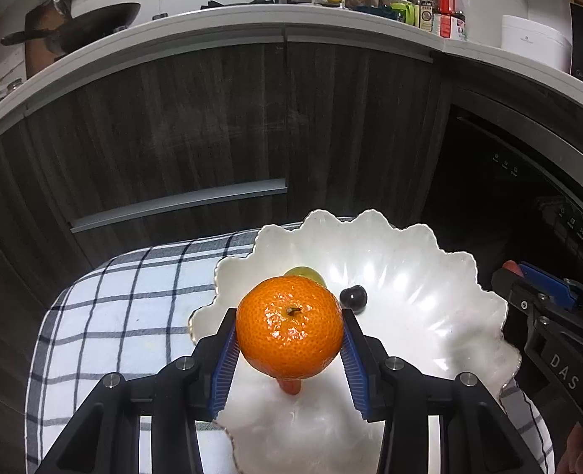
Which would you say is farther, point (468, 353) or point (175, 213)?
point (175, 213)

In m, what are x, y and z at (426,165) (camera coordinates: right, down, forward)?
(0.374, -0.202, 0.628)

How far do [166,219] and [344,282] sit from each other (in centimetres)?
46.8

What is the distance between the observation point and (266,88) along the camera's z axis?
0.440 meters

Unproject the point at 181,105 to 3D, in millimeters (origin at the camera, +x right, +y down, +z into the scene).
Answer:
(-210, -257, 419)

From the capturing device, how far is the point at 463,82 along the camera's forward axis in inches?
16.24

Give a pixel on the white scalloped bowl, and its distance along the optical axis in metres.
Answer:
(431, 333), 0.230 metres

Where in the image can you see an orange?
(289, 327)

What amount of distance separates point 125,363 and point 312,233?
0.830 ft

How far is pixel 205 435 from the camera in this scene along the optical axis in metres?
0.165

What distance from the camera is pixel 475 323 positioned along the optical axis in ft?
0.654

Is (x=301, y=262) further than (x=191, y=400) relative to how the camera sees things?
Yes

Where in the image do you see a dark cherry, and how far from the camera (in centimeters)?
(353, 298), 24.6 centimeters

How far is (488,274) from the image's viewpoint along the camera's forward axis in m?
0.478

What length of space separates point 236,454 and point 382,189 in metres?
0.675

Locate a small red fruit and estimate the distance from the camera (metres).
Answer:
(290, 386), 0.186 metres

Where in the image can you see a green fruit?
(311, 274)

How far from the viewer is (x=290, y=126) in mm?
505

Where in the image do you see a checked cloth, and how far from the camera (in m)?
(125,300), 0.268 m

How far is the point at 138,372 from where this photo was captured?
0.202m

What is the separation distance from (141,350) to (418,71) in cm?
72.3

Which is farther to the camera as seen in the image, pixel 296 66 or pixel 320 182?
pixel 320 182

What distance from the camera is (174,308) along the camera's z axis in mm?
265
